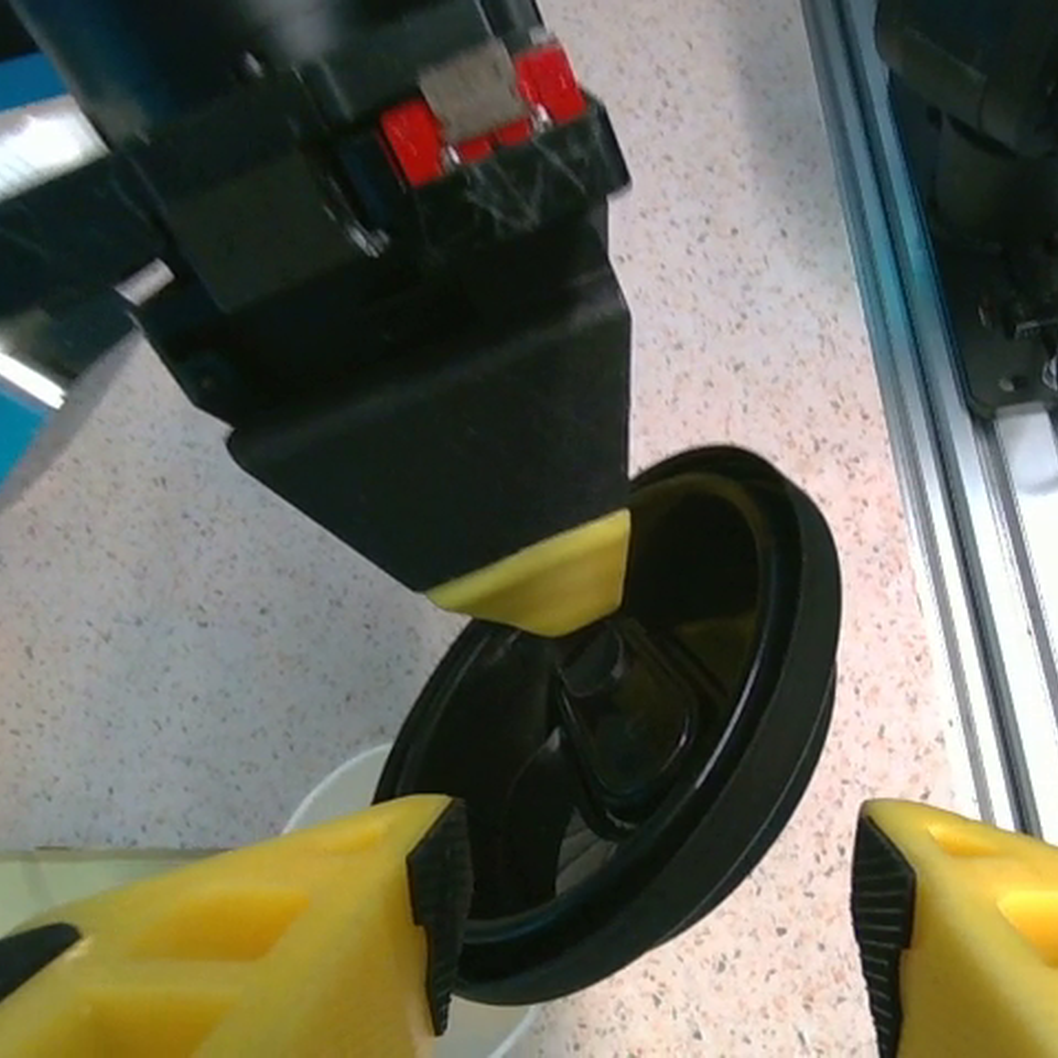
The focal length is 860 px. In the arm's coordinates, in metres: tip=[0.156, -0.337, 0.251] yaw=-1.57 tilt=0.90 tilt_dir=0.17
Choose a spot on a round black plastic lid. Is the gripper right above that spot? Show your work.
Round black plastic lid: at (631, 759)
Spot straight below the gripper: (671, 847)
Offset right in the picture ≈ -0.012 m
Offset up in the picture ≈ 0.015 m
Picture right, in the arm's axes = (cos(yaw), sin(yaw)) = (cos(-1.57), sin(-1.57)) = (0.001, -1.000)
Picture up, in the arm's axes = (-sin(yaw), cos(yaw)) = (1.000, 0.001)
Move = offset right · picture right + offset up · picture up = -0.012 · (0.001, -1.000) + 0.015 · (1.000, 0.001) = (0.015, 0.012) m
Target = tip + move = (0.156, -0.337) + (0.015, 0.012) = (0.171, -0.325) m
Length of the move = √(0.015² + 0.012²) = 0.019 m
Lined up (within 0.02 m)? 0.019 < 0.02, so yes
